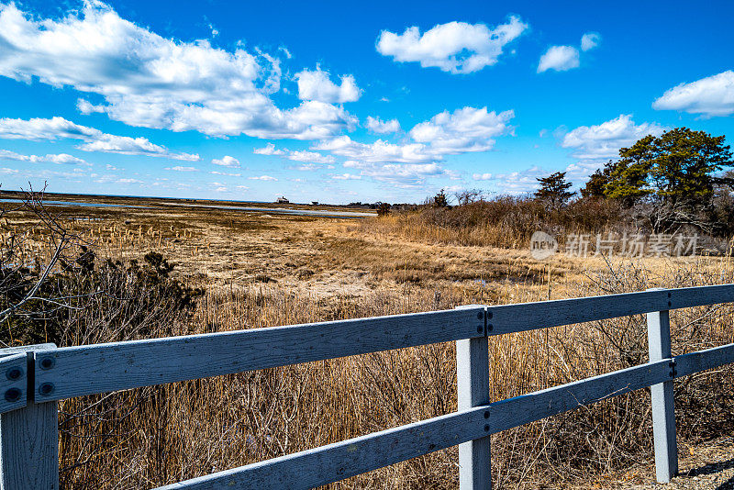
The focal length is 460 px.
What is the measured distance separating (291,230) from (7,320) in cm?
3387

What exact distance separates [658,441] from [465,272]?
40.2ft

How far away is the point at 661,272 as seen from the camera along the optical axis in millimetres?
12477

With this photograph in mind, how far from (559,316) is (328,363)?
3.07 m

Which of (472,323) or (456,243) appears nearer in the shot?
(472,323)

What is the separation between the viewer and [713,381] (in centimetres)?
437

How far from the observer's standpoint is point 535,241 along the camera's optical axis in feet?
72.5

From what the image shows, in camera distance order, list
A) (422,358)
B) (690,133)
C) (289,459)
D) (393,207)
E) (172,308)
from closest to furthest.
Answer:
(289,459) → (422,358) → (172,308) → (690,133) → (393,207)

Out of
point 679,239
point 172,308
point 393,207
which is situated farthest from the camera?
point 393,207

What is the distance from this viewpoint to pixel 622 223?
2191cm

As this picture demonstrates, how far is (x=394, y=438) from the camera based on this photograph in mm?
2049

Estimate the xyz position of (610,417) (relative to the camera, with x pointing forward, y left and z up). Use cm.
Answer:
(395, -209, -148)

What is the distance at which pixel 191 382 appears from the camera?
192 inches

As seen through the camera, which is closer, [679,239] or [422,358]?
[422,358]

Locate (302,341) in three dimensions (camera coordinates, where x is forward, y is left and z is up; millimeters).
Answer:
(1855, 260, -389)

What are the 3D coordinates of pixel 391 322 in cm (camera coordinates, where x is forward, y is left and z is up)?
(212, -11, -36)

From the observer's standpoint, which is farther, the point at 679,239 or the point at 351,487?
the point at 679,239

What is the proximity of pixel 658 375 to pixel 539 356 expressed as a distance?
1753 millimetres

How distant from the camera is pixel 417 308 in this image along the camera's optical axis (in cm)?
729

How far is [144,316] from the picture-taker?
21.0 feet

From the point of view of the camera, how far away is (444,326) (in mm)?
2240

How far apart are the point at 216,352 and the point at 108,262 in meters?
6.02

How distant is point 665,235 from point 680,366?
21030 millimetres
